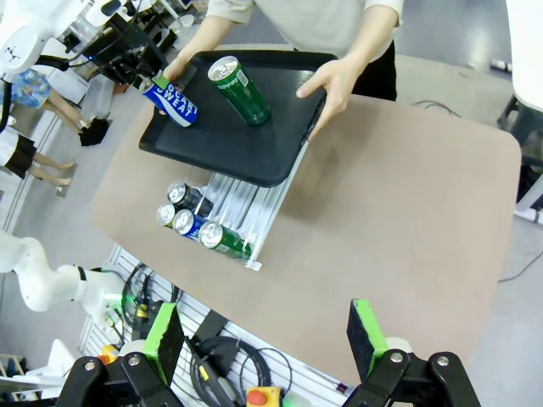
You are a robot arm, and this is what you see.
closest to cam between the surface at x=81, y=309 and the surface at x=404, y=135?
surface at x=404, y=135
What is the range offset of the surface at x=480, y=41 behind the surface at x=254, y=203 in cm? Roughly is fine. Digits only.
83
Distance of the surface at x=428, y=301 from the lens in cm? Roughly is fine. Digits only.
50
